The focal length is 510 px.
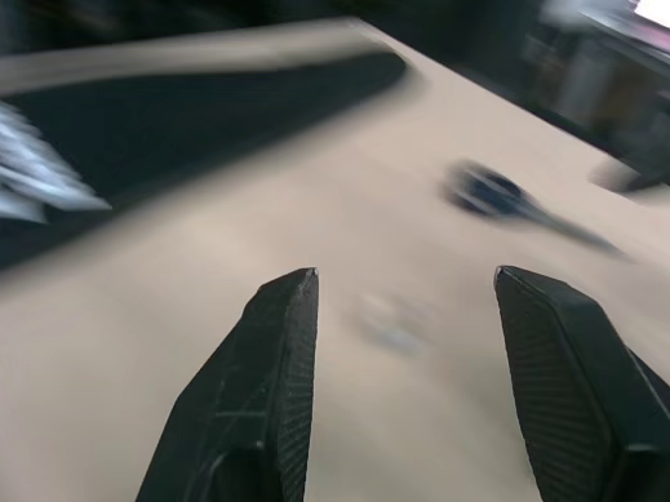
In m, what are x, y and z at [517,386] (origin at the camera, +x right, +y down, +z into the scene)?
(0.032, 0.024, 0.088)

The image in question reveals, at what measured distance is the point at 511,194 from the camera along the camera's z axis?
19.59 inches

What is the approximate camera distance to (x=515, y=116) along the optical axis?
2.253ft

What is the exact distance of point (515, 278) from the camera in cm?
9.3

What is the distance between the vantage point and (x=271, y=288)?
0.284 feet

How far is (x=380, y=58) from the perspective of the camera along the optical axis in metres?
0.693

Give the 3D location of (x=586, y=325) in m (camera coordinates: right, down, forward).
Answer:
(0.035, 0.010, 0.069)

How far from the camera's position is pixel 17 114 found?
1.396 ft

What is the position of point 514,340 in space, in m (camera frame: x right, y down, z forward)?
(0.033, 0.016, 0.091)

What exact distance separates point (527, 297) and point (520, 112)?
27.27 inches

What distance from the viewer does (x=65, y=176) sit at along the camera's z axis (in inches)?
15.02

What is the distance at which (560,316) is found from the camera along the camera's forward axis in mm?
71

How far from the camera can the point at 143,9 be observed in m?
0.913
